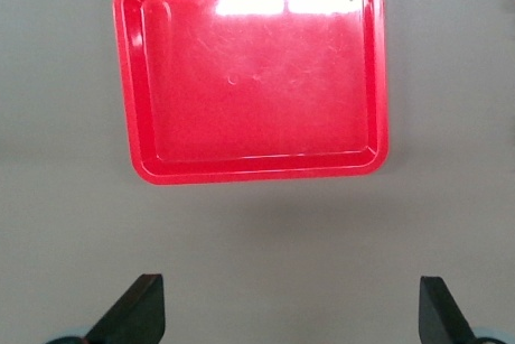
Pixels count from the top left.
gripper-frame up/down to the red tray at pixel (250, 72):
up: 0.09 metres
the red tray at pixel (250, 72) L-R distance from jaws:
left: 0.08 metres
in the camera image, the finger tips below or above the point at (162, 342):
above
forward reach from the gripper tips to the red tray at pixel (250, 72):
0.43 metres
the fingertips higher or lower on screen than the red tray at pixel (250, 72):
lower
